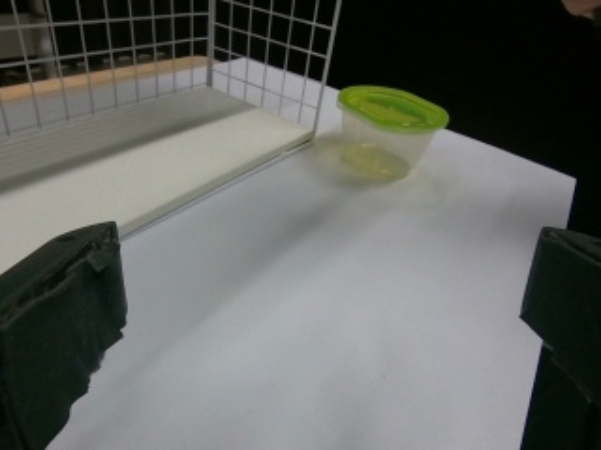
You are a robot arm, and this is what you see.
What's the camera's distance to the green-lidded container? 37.5 cm.
Give your best guess for how wide the green-lidded container is. 8.0 cm.
